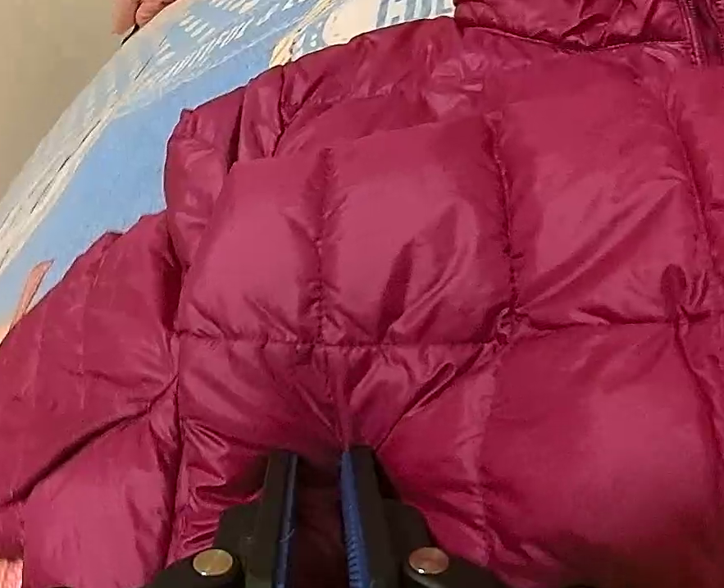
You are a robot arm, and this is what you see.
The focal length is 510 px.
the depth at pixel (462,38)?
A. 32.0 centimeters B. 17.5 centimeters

B. 17.5 centimeters

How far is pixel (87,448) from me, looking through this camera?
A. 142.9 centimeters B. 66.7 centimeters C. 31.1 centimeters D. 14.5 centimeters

D. 14.5 centimeters

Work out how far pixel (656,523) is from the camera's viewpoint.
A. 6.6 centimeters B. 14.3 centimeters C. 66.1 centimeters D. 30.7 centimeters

A. 6.6 centimeters

